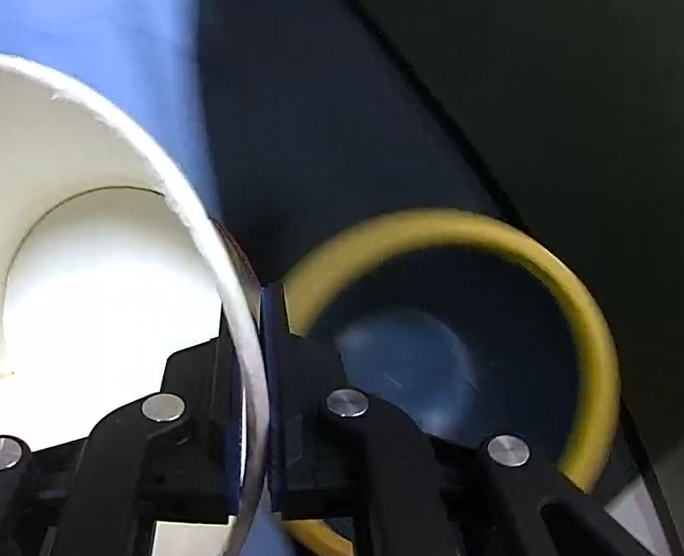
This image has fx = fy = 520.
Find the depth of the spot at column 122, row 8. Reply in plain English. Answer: The spot at column 122, row 8 sits about 28.9 cm away.
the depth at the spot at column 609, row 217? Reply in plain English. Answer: It's 62.7 cm away.
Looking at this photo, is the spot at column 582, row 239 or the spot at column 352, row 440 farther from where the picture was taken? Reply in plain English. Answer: The spot at column 582, row 239 is more distant.
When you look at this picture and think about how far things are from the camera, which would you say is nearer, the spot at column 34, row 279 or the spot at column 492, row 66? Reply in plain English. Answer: The nearer one is the spot at column 34, row 279.
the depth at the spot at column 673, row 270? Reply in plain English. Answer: The camera is 54.5 cm from the spot at column 673, row 270.
